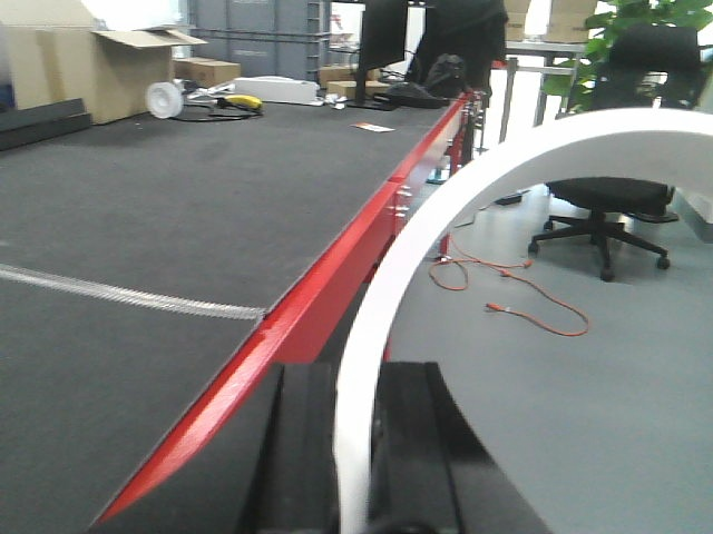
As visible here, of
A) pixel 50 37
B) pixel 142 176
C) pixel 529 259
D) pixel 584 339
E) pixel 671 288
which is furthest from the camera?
pixel 529 259

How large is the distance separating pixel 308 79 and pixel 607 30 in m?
1.607

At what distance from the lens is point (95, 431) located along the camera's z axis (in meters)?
0.473

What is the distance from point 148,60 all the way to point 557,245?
7.025 feet

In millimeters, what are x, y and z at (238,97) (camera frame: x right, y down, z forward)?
(-354, -507, 1898)

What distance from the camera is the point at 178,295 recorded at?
68.7 cm

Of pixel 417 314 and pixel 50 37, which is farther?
pixel 417 314

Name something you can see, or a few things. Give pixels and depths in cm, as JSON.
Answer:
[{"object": "white curved strip", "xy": [440, 213], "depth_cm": 13.3}]

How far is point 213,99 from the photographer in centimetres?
201.5

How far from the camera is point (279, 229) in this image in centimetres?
89.7

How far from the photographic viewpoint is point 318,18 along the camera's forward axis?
2423 millimetres

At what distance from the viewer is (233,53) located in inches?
98.44

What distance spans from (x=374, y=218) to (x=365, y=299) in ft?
2.766

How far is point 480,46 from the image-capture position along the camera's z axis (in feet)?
8.188

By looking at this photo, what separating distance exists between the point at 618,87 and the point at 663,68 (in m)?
0.205

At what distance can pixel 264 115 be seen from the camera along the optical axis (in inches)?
71.36

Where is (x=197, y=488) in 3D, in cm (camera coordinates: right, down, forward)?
(-2.0, 3.4, 7.7)

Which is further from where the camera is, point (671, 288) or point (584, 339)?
point (671, 288)
